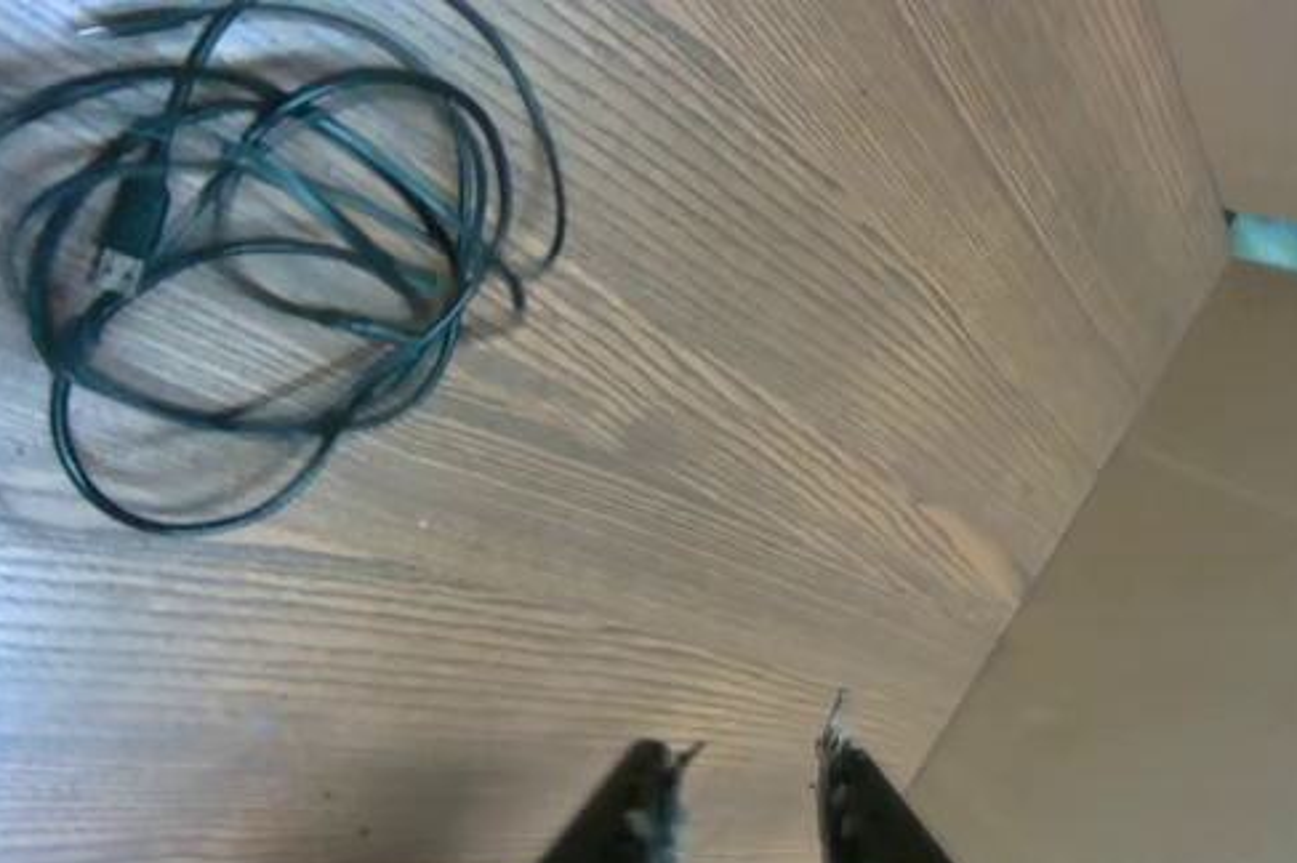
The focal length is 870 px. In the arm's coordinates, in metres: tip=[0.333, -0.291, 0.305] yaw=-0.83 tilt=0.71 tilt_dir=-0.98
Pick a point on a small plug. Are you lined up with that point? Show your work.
Small plug: pixel (131, 230)
Going straight down, the gripper lands at: (172, 211)
Offset right in the image ≈ -0.013 m
Offset up in the image ≈ -0.004 m
Image right, in the arm's axes = (cos(yaw), sin(yaw)) = (cos(-0.83), sin(-0.83)) = (0.675, -0.738)
Image up, in the arm's axes = (-sin(yaw), cos(yaw)) = (0.738, 0.675)
Move = offset right × image right + offset up × image up = -0.013 × (0.675, -0.738) + (-0.004) × (0.738, 0.675) = (-0.012, 0.007) m
Target = tip + move = (0.333, -0.291) + (-0.012, 0.007) = (0.321, -0.284) m
Length of the move = √((-0.012)² + 0.007²) = 0.014 m
Lined up (within 0.02 m)? 0.014 < 0.02, so yes
